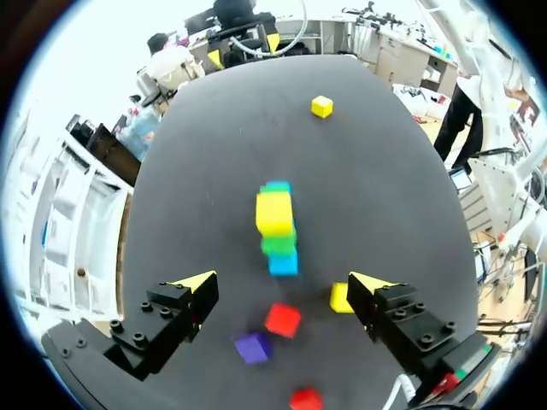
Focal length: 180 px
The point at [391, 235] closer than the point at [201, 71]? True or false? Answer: True.
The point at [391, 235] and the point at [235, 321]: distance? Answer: 246 millimetres.
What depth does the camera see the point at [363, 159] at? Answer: 275 millimetres.
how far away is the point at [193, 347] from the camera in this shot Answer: 184 millimetres.
